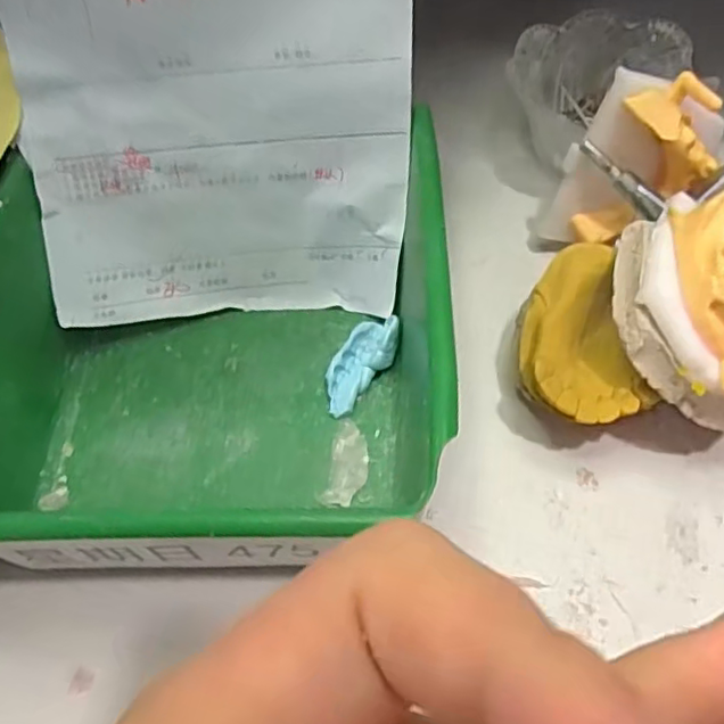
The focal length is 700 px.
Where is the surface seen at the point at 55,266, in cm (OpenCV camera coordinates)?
(-12.0, -3.7, 27.4)

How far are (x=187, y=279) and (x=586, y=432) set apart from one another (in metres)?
0.172

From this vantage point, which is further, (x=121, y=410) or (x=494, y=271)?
(x=494, y=271)

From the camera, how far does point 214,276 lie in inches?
11.64

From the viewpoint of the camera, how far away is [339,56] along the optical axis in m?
0.261

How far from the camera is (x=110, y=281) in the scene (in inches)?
11.14

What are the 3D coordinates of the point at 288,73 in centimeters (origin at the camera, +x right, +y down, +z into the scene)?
(-2.8, -10.9, 26.5)

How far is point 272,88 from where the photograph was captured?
267 mm

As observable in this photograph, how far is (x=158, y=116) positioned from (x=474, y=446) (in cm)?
17.4

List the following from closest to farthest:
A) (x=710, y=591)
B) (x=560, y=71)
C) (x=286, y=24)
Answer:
1. (x=710, y=591)
2. (x=286, y=24)
3. (x=560, y=71)

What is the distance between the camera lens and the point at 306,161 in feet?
0.916

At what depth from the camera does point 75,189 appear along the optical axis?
10.84 inches

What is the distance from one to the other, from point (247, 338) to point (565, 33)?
0.714ft

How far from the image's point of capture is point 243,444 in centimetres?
26.2

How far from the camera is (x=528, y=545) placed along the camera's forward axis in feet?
0.789

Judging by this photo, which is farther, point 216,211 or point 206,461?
point 216,211

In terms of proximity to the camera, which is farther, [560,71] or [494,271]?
[560,71]

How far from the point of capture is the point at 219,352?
286 millimetres

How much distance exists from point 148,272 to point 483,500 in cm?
16.1

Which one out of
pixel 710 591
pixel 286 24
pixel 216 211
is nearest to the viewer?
pixel 710 591

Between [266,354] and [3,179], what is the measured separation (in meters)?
0.114

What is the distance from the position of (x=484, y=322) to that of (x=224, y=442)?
0.118 m

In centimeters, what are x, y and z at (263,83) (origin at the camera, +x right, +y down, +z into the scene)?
(-3.7, -10.5, 26.6)
